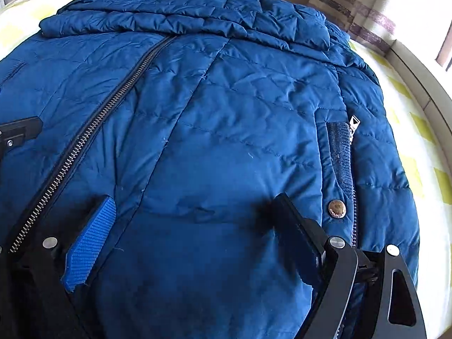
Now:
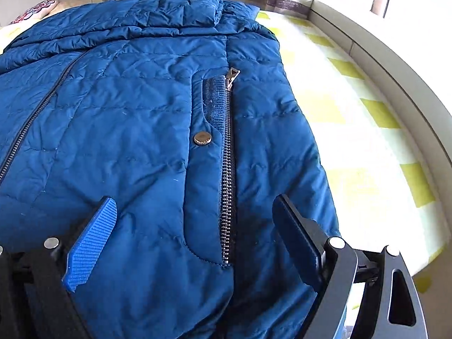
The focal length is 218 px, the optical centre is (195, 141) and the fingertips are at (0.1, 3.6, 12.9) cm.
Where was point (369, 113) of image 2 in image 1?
[438, 186]
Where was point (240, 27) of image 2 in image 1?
[349, 61]
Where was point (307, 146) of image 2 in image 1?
[415, 232]
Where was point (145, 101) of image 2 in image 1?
[274, 141]
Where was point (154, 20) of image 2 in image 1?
[263, 24]
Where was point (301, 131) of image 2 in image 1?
[412, 214]
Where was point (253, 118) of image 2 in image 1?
[375, 188]
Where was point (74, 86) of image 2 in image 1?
[165, 85]
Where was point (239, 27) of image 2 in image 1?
[348, 61]
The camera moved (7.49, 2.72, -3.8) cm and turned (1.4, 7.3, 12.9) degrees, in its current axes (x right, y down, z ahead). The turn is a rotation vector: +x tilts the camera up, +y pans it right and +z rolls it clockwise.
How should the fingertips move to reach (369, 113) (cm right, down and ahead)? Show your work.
In image 1: (438, 186)
Lens distortion: noticeable, but triangulation still works here
With the camera's turn undone = (438, 186) rotated by (-1.4, -7.3, -12.9) degrees = (388, 140)
Parallax in y = 140 - 113 = 27 px
Pixels from centre = 140 - 141 = -1 px
Depth = (focal length × move down - pixels from centre × move ahead) / parallax = (218 × 2.72 - (-1) × (-3.8)) / 27 = (592.96 - 3.8) / 27 = 589.16 / 27 = 21.8 cm
Right of the camera ≈ 23.1 cm
Down from the camera ≈ -3.7 cm
Offset = (right, down, depth) - fingertips = (23.1, -3.7, 21.8) - (0.1, 3.6, 12.9) = (23.0, -7.3, 8.9) cm
Between the fingers? no
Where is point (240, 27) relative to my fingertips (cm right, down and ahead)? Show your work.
In image 1: (349, 61)
Lens distortion: too large to triangulate
Estimated depth ≈ 27.1 cm
Right of the camera ≈ 6.4 cm
Down from the camera ≈ -15.9 cm
Offset = (right, down, depth) - fingertips = (6.4, -15.9, 27.1) - (0.1, 3.6, 12.9) = (6.3, -19.5, 14.2) cm
Between the fingers? no
